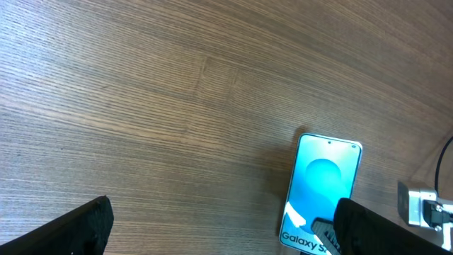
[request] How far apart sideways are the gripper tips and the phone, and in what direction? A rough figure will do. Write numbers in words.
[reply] one hundred twenty-seven millimetres to the right
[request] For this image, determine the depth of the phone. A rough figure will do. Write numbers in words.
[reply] two hundred eighty-one millimetres
